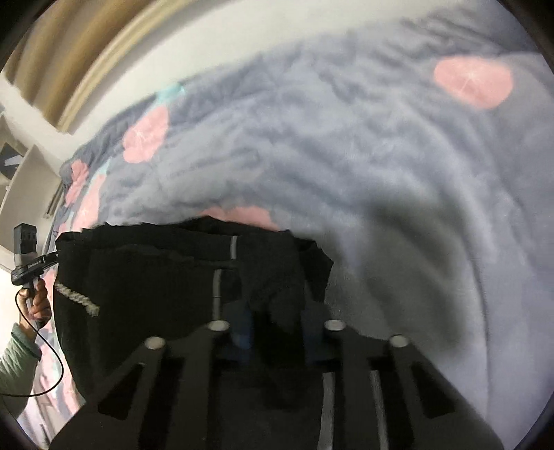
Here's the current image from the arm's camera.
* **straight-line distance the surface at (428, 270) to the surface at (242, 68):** 38.9 centimetres.
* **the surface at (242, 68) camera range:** 28.7 centimetres.
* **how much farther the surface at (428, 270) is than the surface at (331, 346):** 5.7 centimetres.
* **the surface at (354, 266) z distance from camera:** 16.7 centimetres.
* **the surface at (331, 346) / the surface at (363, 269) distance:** 10.1 centimetres.
